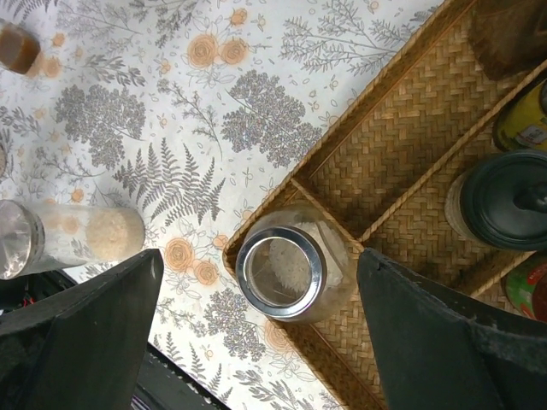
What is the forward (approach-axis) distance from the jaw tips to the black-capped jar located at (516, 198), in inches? About 2.4 in, forward only.
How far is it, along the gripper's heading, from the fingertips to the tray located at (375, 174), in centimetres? Still 17.1 cm.
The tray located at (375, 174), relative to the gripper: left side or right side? Looks like right.
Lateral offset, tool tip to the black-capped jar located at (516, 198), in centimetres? Something like 15.2 cm right.
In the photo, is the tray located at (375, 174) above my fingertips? Yes.
